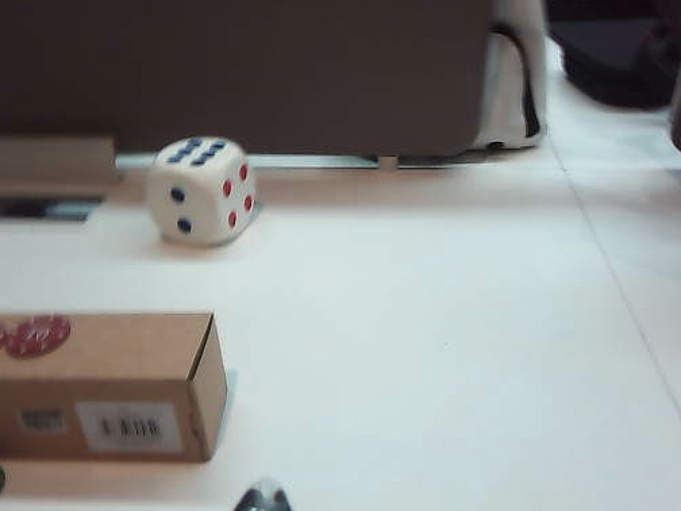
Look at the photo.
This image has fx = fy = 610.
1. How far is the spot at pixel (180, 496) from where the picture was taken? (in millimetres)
That's 362 millimetres.
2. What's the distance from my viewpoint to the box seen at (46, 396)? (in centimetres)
About 36.1 centimetres from the camera.
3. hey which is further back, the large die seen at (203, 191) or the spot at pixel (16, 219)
Farther: the spot at pixel (16, 219)
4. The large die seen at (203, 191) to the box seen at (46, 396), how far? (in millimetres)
252 millimetres or so.
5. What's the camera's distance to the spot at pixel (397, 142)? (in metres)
0.707 metres or so.
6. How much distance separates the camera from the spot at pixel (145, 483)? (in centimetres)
37.2 centimetres, roughly.
